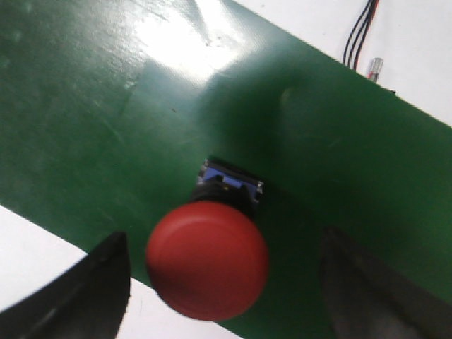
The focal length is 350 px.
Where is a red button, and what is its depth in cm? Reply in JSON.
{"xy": [207, 253], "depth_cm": 10.4}
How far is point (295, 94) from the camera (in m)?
0.167
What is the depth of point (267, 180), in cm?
17.6
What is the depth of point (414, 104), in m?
0.231
